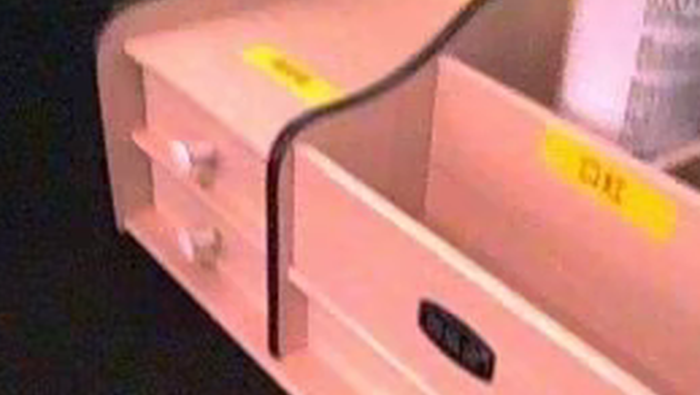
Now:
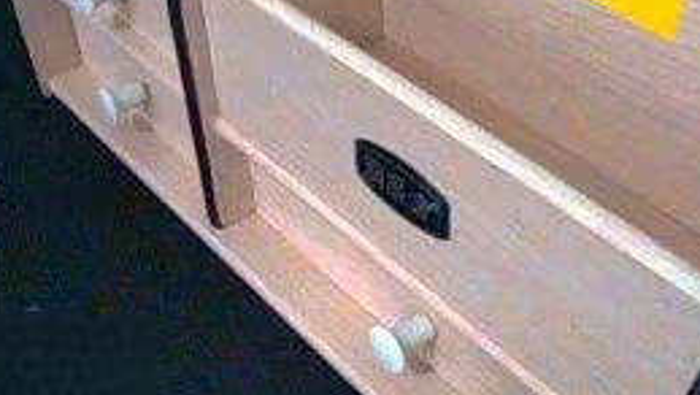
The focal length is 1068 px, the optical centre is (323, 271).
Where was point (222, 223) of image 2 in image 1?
[281, 353]
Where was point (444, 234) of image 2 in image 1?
[489, 378]
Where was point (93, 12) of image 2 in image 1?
[187, 170]
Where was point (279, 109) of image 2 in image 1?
[352, 268]
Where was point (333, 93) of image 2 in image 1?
[405, 261]
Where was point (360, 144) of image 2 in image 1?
[424, 303]
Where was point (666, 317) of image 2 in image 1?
out of view
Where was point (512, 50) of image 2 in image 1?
[535, 236]
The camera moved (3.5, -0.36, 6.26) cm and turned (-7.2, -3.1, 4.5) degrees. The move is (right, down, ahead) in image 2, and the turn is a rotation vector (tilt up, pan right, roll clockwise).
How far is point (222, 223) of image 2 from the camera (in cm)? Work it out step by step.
Same point in image 1: (281, 353)
Lens distortion: small
Without the rotation = (281, 353) rotated by (7.2, 3.1, -4.5) degrees = (340, 219)
Shift in x = 340 − 222 = 118 px
Pixels from centre = 340 − 323 = 17 px
Depth = (focal length × move right − pixels from centre × move ahead) ÷ shift = (1068 × 3.5 − 17 × 6.26) ÷ 118 = (3738 − 106.42) ÷ 118 = 3631.58 ÷ 118 = 30.8 cm
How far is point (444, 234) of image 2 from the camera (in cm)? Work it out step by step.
Same point in image 1: (489, 378)
Lens distortion: small
Without the rotation = (489, 378) rotated by (7.2, 3.1, -4.5) degrees = (551, 228)
Shift in x = 551 − 444 = 107 px
Pixels from centre = 551 − 323 = 228 px
Depth = (focal length × move right − pixels from centre × move ahead) ÷ shift = (1068 × 3.5 − 228 × 6.26) ÷ 107 = (3738 − 1427.28) ÷ 107 = 2310.72 ÷ 107 = 21.6 cm
